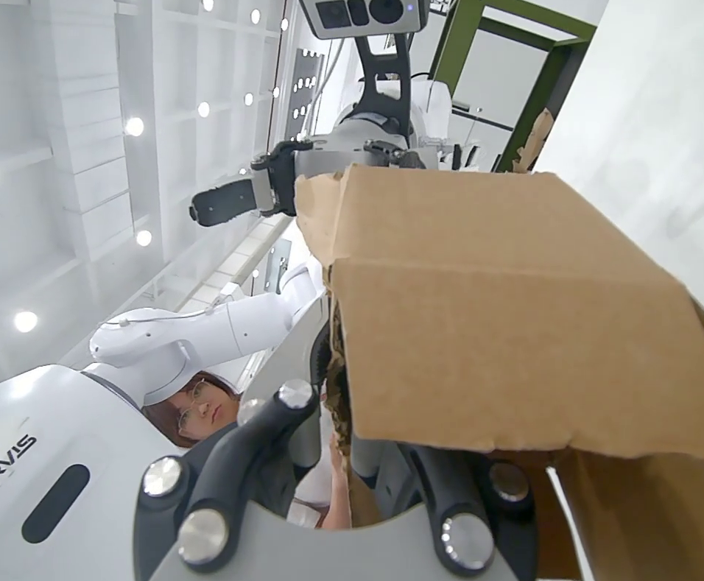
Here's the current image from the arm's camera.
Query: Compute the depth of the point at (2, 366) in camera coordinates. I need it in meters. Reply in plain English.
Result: The range from the camera to the point at (2, 366) is 3.18 meters.
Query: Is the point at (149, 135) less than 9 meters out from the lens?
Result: Yes
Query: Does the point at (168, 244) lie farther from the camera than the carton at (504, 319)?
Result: Yes
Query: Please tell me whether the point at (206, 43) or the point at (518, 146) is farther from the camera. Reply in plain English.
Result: Between the point at (206, 43) and the point at (518, 146), the greater distance from the camera belongs to the point at (206, 43).
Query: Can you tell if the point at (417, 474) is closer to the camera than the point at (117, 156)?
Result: Yes
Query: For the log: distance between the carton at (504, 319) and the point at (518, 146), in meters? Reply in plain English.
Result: The straight-line distance between the carton at (504, 319) and the point at (518, 146) is 1.14 meters.
